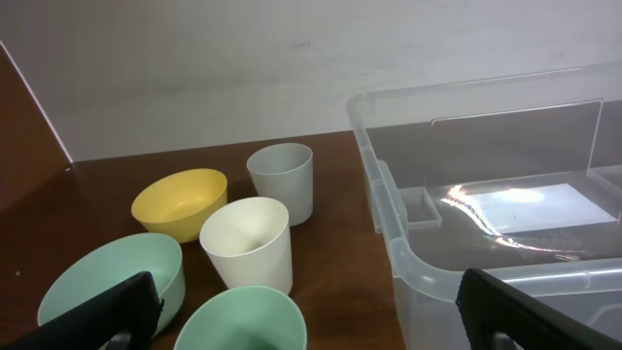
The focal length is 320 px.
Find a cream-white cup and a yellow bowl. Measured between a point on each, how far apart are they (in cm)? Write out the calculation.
Cream-white cup: at (245, 231), depth ≈ 31.0 cm
Yellow bowl: at (173, 205), depth ≈ 44.5 cm
Offset in the image plane ≈ 13.1 cm
Depth offset = 44.5 − 31.0 = 13.5 cm
Total distance = √(offset in the image plane² + depth offset²) = √(13.1² + 13.5²) = 18.8 cm
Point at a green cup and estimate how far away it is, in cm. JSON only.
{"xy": [249, 319], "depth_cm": 21.5}
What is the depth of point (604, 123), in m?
0.36
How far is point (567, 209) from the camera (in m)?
0.34
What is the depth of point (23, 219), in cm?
48.6
